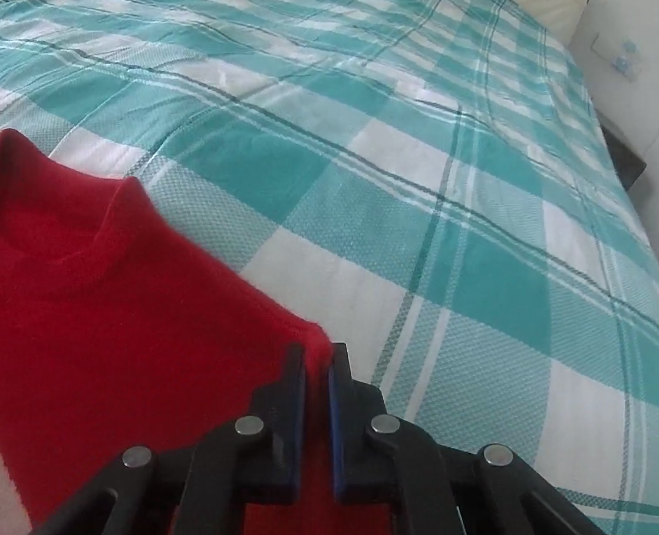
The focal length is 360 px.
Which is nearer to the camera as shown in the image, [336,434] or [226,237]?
[336,434]

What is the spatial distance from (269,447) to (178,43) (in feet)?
1.35

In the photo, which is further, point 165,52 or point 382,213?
point 165,52

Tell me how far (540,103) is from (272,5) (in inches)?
21.64

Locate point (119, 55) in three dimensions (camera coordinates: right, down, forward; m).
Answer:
(-0.212, -0.217, 0.279)

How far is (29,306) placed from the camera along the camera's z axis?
0.405 feet

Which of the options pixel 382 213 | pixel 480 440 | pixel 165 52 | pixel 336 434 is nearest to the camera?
pixel 336 434

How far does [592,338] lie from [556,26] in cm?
126.5

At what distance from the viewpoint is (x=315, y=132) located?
0.857ft

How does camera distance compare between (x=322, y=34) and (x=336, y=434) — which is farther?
(x=322, y=34)

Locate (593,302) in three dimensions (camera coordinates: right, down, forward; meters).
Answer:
(0.200, 0.027, 0.221)

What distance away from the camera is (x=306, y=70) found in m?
0.35

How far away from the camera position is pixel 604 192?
0.40 metres

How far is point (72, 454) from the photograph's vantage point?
0.10m

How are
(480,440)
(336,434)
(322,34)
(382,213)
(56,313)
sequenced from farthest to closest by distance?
(322,34), (382,213), (480,440), (56,313), (336,434)

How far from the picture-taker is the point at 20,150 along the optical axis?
161 millimetres

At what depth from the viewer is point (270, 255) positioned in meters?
0.18

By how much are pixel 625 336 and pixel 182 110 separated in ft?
1.22

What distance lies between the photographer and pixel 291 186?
0.21 metres

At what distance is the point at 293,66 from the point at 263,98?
11.1 centimetres

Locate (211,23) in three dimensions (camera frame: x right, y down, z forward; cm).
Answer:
(-15.7, -33.0, 39.2)

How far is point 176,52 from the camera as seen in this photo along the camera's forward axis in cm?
30.2
